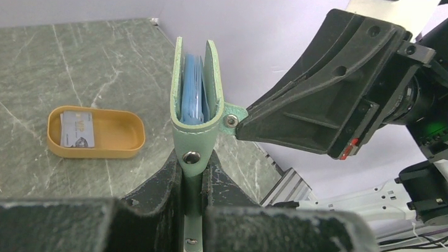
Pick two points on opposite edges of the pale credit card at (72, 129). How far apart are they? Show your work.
Physical size ≈ 5.7 cm
Edge pixels: (62, 129), (92, 129)
Size in pixels = 92 - 62 = 30 px
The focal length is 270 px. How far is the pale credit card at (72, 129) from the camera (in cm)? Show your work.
Depth = focal length · physical size / size in pixels = 270 · 5.7 / 30 = 51.3 cm
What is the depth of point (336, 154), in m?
0.203
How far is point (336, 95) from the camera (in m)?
0.196
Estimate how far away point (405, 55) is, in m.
0.174
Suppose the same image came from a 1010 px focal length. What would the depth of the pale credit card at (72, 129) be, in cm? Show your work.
Depth = focal length · physical size / size in pixels = 1010 · 5.7 / 30 = 191.9 cm
